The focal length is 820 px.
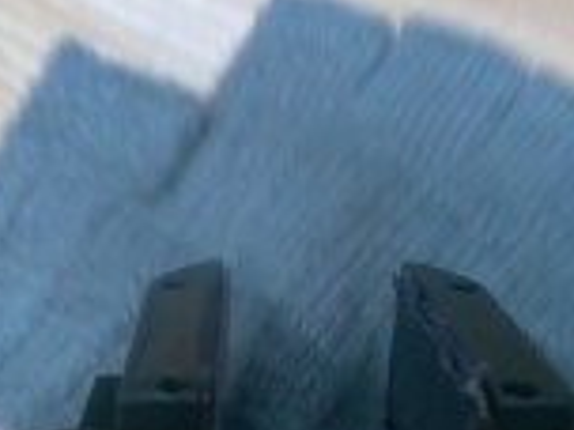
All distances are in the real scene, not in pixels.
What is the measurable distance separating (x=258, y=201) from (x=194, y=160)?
1.4 cm

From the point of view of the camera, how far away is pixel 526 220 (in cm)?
11.3

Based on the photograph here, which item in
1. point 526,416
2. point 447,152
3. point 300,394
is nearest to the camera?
point 526,416

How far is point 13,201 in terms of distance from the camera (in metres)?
0.124

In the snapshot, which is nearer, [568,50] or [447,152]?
[447,152]

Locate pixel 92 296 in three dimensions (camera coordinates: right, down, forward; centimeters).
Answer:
(-2.6, 1.1, 10.9)

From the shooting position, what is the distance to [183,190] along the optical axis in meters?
0.119

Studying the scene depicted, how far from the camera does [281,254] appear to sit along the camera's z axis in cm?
11.0

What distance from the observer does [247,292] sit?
10.7cm

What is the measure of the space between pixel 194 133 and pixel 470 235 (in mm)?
44

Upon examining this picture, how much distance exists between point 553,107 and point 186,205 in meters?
0.055

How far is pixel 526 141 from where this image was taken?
12.1cm

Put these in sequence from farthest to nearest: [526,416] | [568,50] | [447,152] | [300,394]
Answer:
[568,50]
[447,152]
[300,394]
[526,416]

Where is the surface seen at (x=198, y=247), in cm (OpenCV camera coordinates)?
(-1.2, 0.5, 11.2)

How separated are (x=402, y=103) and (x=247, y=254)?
0.036 meters

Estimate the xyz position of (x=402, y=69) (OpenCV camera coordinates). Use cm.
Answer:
(1.8, -2.3, 13.4)

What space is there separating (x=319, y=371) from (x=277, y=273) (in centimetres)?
1.5

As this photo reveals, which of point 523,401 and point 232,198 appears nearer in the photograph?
point 523,401

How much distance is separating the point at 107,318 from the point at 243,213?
0.079 ft

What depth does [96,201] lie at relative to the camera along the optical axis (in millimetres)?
119

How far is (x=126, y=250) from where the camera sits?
113mm

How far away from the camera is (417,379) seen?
0.088 m
